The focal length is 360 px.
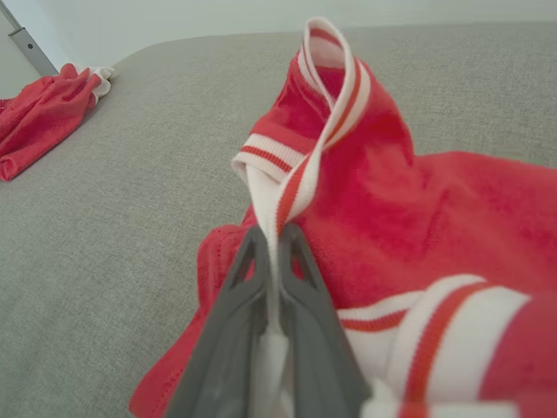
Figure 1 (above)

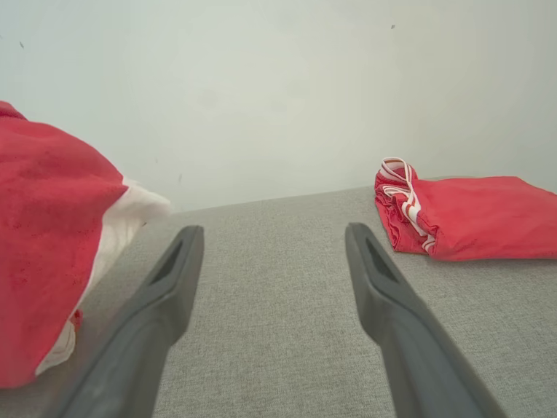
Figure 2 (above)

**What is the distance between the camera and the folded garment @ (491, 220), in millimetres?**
302 mm from the camera.

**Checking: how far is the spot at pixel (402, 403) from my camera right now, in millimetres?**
It's roughly 68 mm from the lens.

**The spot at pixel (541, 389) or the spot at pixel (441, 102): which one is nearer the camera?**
The spot at pixel (541, 389), it seems.

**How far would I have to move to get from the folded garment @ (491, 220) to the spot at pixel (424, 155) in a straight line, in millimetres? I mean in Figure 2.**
I get 362 mm.

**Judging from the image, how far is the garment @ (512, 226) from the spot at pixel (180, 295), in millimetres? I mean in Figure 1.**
Close to 167 mm.

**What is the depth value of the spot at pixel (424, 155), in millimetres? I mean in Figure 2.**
Approximately 639 mm.

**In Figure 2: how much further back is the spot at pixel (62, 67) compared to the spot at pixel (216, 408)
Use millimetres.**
by 354 mm

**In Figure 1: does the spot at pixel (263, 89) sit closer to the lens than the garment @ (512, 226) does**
No.

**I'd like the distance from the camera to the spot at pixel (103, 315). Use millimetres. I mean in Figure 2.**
The spot at pixel (103, 315) sits about 286 mm away.

